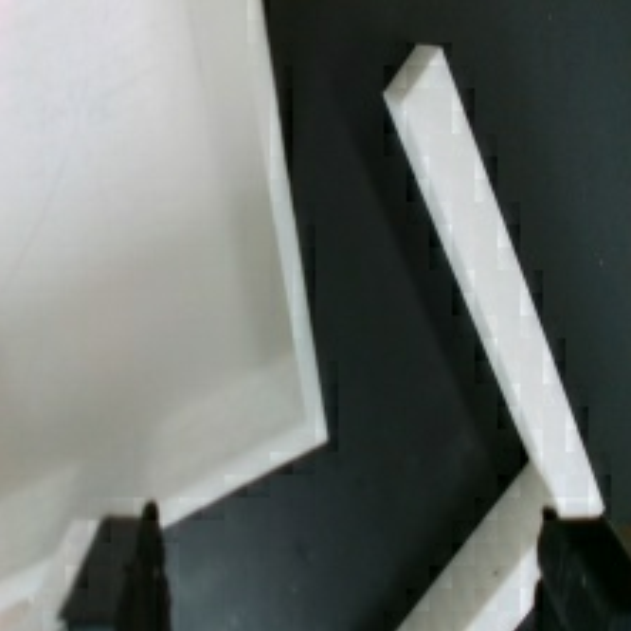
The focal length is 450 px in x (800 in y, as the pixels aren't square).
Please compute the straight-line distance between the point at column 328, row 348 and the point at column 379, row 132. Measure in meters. Around 0.068m
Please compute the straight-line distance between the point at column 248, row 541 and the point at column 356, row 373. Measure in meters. Around 0.081m
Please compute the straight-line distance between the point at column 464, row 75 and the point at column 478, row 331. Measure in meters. Around 0.077m
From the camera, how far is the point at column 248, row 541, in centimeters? Around 25.4cm
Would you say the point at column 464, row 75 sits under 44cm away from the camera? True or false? True
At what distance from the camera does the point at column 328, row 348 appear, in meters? Around 0.238m
